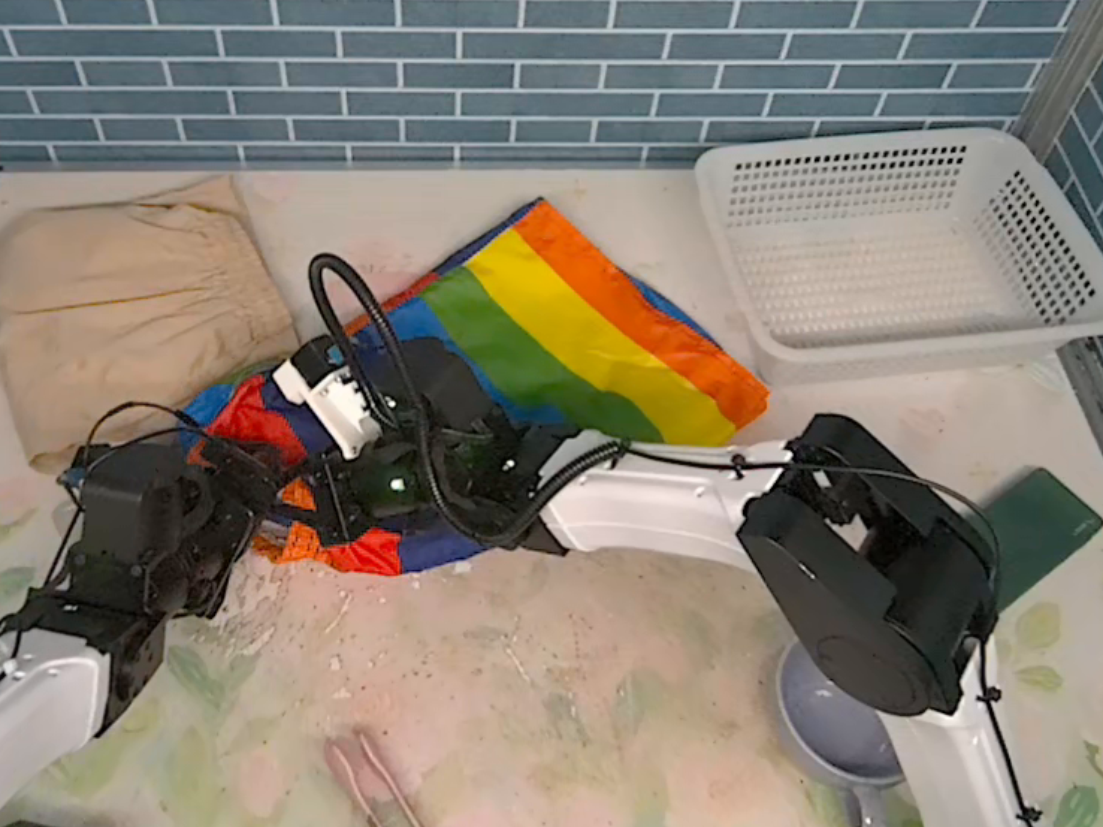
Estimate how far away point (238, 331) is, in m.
1.05
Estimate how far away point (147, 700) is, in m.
0.87
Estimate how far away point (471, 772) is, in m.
0.83
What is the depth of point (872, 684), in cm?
54.8
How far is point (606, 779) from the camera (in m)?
0.83
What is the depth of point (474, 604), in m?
0.92
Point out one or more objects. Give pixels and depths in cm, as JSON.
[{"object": "pink chopstick pair", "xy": [387, 782], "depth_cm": 79.8}]
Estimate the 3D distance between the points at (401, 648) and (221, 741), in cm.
15.4
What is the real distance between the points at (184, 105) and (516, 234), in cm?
39.8
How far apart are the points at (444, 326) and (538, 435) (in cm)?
33.6
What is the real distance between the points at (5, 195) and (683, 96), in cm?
76.0
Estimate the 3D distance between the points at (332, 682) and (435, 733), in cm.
9.1
